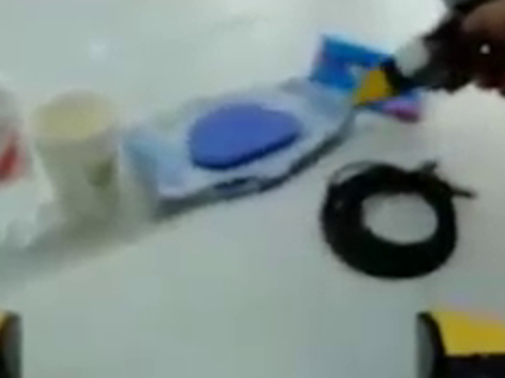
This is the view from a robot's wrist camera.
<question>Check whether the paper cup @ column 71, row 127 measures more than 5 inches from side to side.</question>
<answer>No.</answer>
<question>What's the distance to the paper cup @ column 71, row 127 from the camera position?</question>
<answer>About 310 millimeters.</answer>
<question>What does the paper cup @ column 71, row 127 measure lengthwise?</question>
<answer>About 95 millimeters.</answer>
